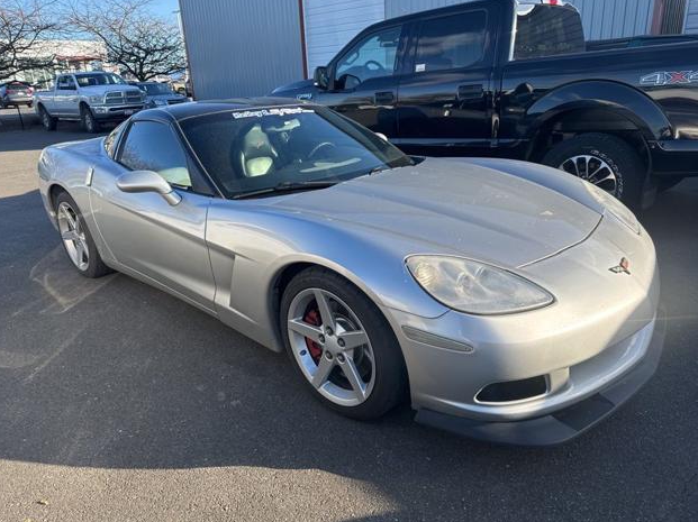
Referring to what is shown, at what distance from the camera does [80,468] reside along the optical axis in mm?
2333

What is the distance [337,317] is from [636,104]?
315 centimetres

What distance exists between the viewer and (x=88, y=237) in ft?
13.5

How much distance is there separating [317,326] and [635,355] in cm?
137

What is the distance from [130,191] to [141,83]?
837 inches

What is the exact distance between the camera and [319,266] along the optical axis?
237 cm

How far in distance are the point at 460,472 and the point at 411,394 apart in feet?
1.21

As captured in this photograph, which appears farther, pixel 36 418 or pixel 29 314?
pixel 29 314

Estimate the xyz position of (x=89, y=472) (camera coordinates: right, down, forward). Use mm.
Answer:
(-1109, 902, 2310)

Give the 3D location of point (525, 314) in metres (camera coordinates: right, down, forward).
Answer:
(0.63, 0.19, 1.95)

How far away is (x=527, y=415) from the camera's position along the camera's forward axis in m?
1.98

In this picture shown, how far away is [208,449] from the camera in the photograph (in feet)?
7.85

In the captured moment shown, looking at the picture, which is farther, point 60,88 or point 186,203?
point 60,88

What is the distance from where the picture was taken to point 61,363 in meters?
3.19

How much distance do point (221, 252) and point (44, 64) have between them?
74.3 feet

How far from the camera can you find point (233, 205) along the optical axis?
2784 mm

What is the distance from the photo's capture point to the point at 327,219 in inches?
96.4

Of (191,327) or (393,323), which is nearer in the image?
(393,323)

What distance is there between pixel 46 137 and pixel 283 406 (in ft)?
60.0

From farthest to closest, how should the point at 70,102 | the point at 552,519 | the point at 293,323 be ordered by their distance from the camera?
the point at 70,102 → the point at 293,323 → the point at 552,519

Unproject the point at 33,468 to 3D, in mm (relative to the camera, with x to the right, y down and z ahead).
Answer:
(-1380, 908, 2362)

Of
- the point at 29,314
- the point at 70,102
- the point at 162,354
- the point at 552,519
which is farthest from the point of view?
the point at 70,102

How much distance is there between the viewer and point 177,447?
7.94 ft
